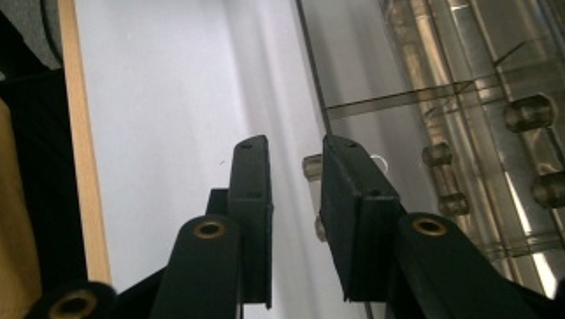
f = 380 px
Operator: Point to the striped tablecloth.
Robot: I don't see a striped tablecloth.
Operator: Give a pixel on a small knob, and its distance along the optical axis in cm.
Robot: (313, 167), 15.4 centimeters
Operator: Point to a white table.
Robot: (174, 62)
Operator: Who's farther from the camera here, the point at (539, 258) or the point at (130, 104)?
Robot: the point at (130, 104)
